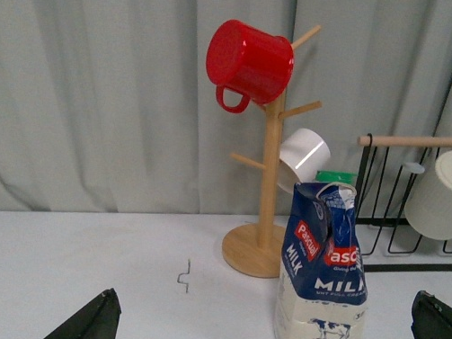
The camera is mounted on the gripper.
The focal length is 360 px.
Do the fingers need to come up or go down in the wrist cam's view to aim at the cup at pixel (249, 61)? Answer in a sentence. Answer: Camera frame says up.
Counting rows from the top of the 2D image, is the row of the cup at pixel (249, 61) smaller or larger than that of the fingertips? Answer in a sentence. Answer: The row number is smaller for the cup at pixel (249, 61).
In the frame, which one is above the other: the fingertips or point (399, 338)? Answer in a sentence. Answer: The fingertips appear above point (399, 338) in the frame.
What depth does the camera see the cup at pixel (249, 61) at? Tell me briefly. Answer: Approximately 34.8 centimeters.
